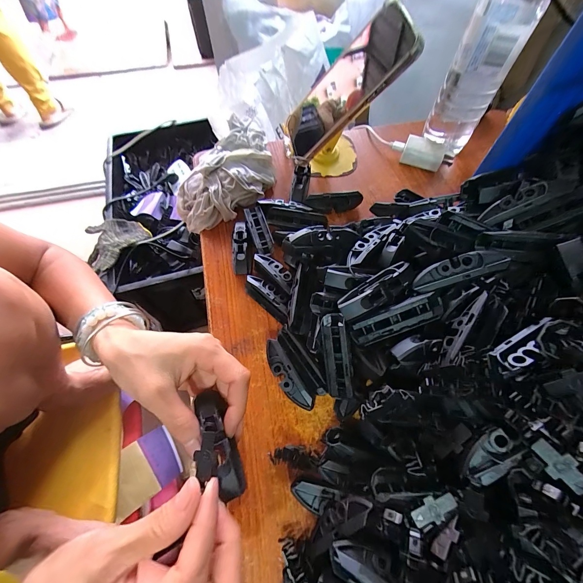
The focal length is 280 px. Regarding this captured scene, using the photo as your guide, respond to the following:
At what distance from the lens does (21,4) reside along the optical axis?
165.6cm

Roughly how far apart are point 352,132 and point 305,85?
0.309 m

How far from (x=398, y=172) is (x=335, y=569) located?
42.8 cm

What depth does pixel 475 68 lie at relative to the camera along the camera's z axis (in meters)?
0.324

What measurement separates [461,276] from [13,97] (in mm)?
2145

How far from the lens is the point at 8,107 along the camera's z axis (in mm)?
1424

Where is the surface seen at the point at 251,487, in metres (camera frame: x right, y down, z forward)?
(-0.033, 0.161, 0.233)

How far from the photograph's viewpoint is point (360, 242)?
269 mm

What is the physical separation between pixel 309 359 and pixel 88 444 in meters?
0.398

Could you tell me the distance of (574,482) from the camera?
13.8 cm

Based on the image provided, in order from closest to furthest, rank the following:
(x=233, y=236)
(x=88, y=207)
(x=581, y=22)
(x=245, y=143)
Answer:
(x=581, y=22) → (x=233, y=236) → (x=245, y=143) → (x=88, y=207)

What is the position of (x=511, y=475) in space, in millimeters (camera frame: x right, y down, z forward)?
(122, 102, 156)

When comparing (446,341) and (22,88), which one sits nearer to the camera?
(446,341)

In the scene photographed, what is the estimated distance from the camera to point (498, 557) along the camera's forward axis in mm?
148

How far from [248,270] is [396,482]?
229 mm

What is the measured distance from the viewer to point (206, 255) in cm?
33.6

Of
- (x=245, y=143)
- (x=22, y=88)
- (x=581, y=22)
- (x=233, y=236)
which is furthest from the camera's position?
(x=22, y=88)

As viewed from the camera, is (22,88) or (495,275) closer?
(495,275)

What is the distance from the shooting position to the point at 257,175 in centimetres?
36.1

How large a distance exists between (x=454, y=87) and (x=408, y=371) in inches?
14.02

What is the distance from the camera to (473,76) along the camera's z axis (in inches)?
13.05

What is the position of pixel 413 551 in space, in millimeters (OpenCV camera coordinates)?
(65, 139, 151)

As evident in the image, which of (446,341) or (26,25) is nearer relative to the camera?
(446,341)
